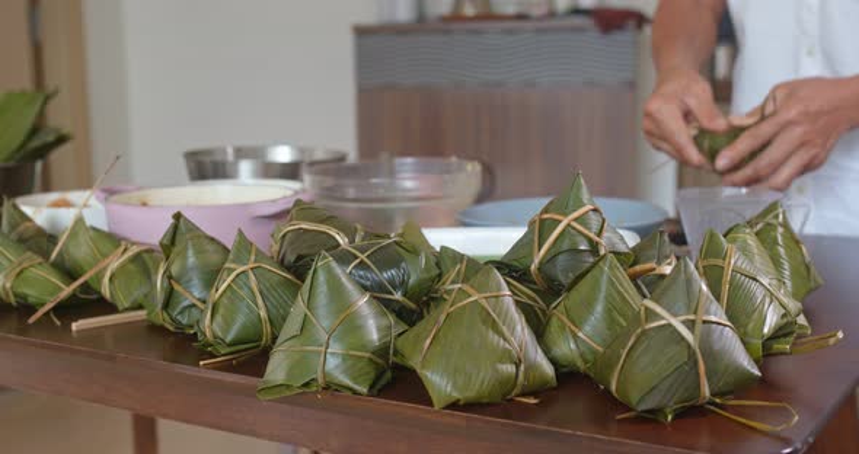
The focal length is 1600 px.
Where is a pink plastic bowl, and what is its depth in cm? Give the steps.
Position in the image: (200, 210)
Endpoints: (107, 211), (302, 195)
Size in the image = √((302 - 107)² + (211 - 195)²) = 196 px
Actual size ≈ 21.0 cm
Depth = focal length × actual size / size in the image = 1600 × 21.0 / 196 = 171.4 cm
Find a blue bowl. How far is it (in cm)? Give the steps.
Position in the image: (533, 205)
Endpoints: (460, 213), (667, 214)
Size in the image = √((667 - 460)² + (214 - 213)²) = 207 px
Actual size ≈ 24.9 cm
Depth = focal length × actual size / size in the image = 1600 × 24.9 / 207 = 192.5 cm
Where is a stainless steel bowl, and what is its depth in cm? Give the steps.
Position in the image: (256, 162)
Endpoints: (187, 165), (345, 157)
Size in the image = √((345 - 187)² + (165 - 157)²) = 158 px
Actual size ≈ 21.3 cm
Depth = focal length × actual size / size in the image = 1600 × 21.3 / 158 = 215.7 cm
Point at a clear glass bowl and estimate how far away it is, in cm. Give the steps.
Position in the image: (396, 191)
Endpoints: (307, 191), (482, 186)
Size in the image = √((482 - 307)² + (191 - 186)²) = 175 px
Actual size ≈ 20.8 cm
Depth = focal length × actual size / size in the image = 1600 × 20.8 / 175 = 190.2 cm
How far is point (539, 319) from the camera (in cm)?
138.3
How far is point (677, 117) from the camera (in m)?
2.157
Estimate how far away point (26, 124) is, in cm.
230.3
